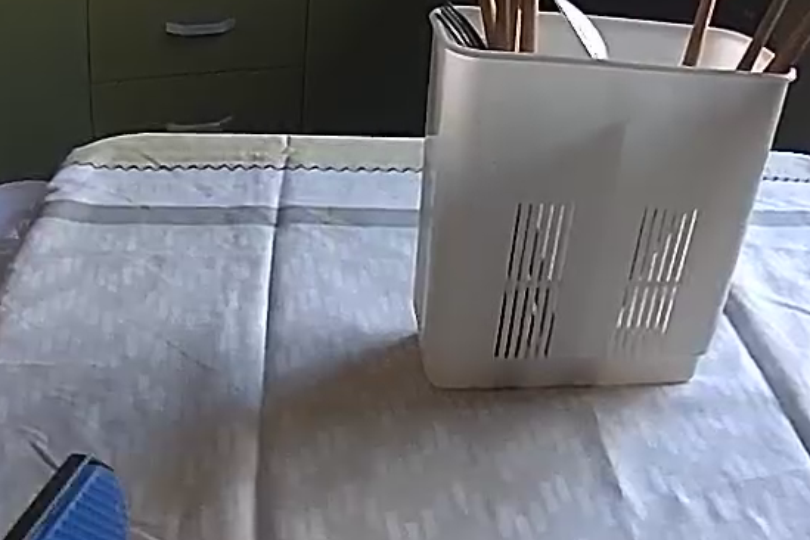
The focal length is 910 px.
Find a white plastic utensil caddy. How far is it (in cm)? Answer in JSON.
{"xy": [589, 198], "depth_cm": 36.8}
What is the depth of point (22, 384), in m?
0.365
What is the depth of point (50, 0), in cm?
161.1
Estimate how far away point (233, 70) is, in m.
1.884
